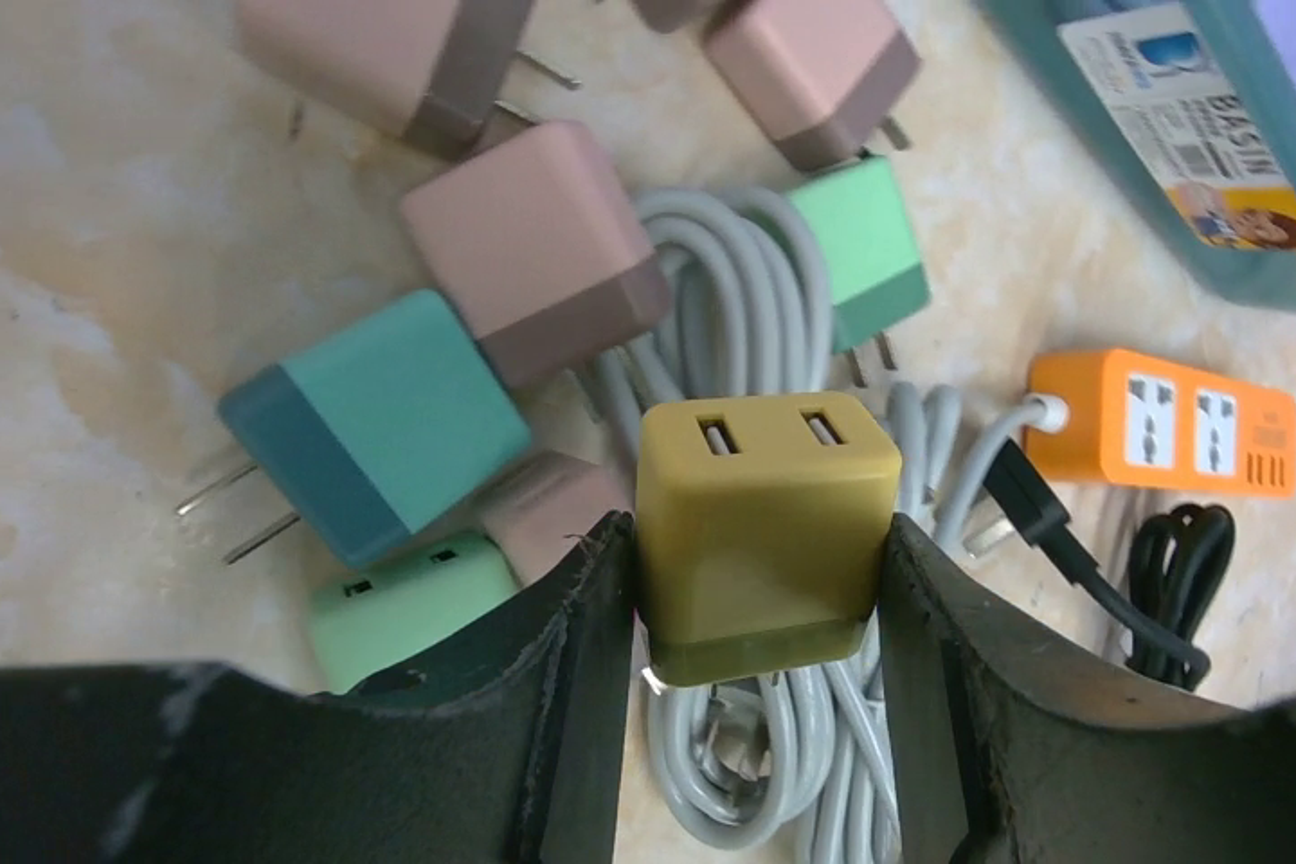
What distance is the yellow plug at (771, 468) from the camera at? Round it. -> Looks like 5 inches.
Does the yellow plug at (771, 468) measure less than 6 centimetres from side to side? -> Yes.
